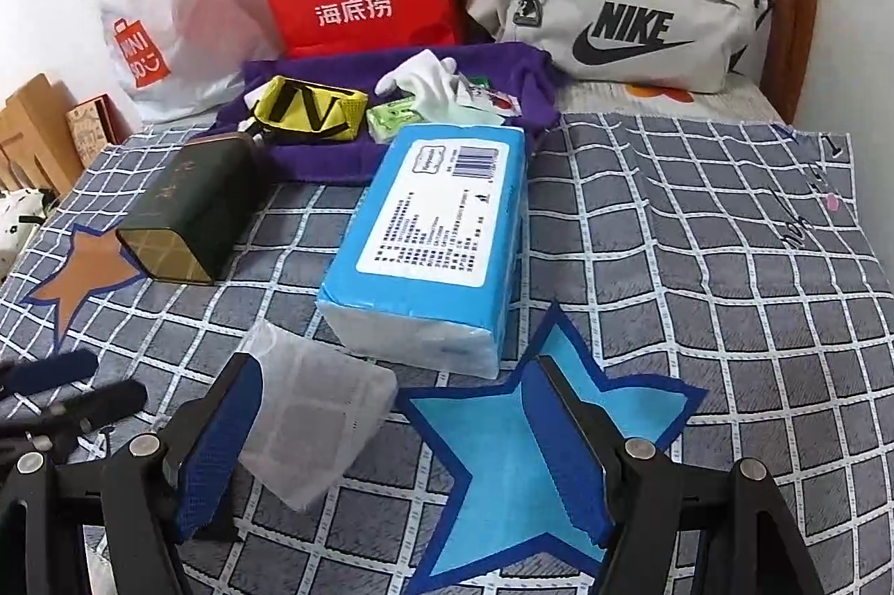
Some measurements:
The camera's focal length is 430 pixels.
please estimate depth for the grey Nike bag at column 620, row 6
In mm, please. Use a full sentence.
The estimated depth of the grey Nike bag at column 620, row 6 from the camera is 344 millimetres.
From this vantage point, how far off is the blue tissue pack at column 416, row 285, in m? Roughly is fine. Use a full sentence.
The depth of the blue tissue pack at column 416, row 285 is 0.20 metres.
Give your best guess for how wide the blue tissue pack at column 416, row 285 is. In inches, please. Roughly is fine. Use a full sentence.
The true width of the blue tissue pack at column 416, row 285 is 4 inches.
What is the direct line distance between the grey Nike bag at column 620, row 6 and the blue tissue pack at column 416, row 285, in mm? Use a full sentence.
The real-world distance between the grey Nike bag at column 620, row 6 and the blue tissue pack at column 416, row 285 is approximately 377 millimetres.
